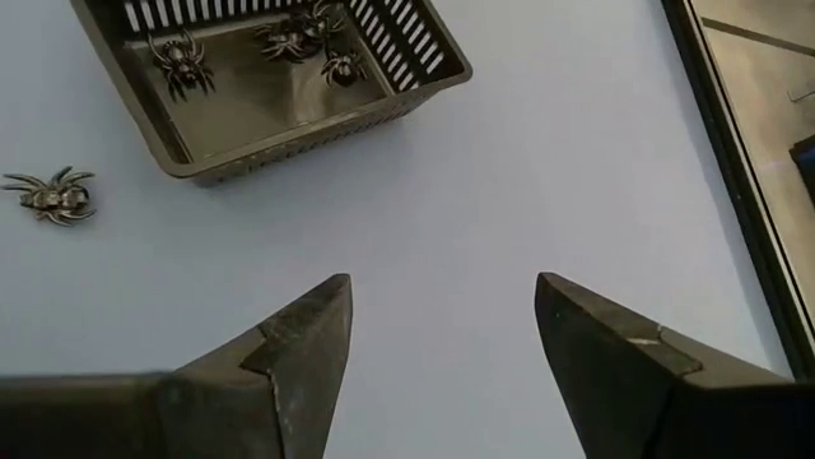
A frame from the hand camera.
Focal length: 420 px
Please report the distance between the fingertips and the black slatted tray @ column 275, row 77. [m] Return JSON.
Answer:
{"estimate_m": 0.182}
